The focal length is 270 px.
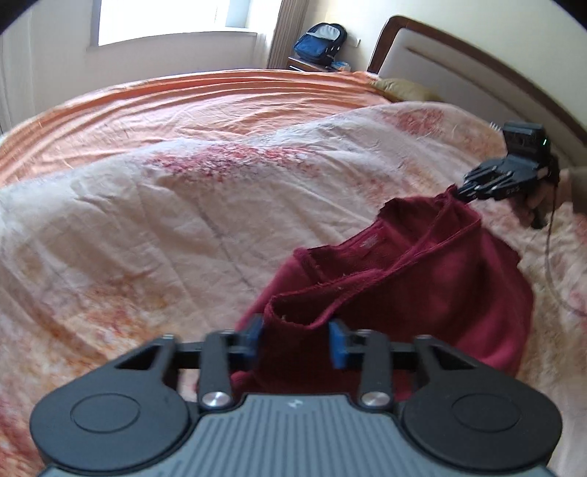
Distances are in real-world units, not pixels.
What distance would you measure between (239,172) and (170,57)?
2237 millimetres

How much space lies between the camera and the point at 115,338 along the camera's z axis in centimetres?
14.7

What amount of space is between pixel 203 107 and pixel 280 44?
6.591 ft

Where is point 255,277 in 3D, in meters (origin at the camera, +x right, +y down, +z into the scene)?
(-0.033, 0.019, 0.223)

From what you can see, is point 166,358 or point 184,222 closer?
point 166,358

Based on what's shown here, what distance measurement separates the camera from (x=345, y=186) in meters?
0.33

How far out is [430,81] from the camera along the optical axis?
131.4 cm

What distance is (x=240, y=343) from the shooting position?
9.9 centimetres

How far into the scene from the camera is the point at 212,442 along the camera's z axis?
44mm

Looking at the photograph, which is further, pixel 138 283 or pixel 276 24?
pixel 276 24

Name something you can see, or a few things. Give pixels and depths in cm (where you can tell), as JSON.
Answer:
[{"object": "orange sheet", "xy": [176, 95], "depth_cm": 73.2}, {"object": "headboard", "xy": [458, 62], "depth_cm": 113.4}, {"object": "blotchy pink-and-cream quilt", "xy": [146, 228], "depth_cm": 20.4}, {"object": "dark red garment", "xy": [421, 278]}]

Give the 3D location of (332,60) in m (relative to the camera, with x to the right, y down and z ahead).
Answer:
(0.309, -1.614, 1.825)

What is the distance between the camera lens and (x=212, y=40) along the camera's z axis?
1.74m

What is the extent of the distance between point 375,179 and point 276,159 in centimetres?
15.3

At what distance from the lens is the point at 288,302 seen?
0.16 meters

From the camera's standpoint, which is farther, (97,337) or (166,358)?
(97,337)

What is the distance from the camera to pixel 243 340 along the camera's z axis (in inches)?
3.93

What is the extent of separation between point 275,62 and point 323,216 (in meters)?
2.56
